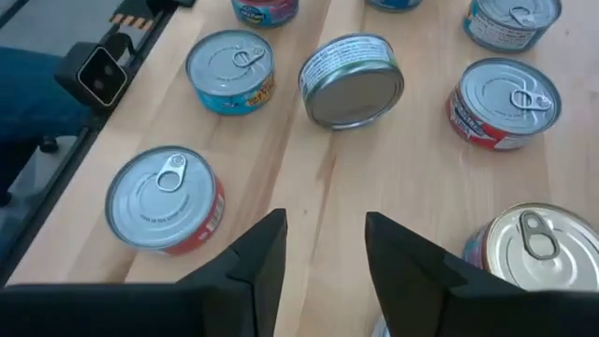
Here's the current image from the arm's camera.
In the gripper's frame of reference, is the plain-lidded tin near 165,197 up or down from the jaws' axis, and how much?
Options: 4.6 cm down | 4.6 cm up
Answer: 4.6 cm down
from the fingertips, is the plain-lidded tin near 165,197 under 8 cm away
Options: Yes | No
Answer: No
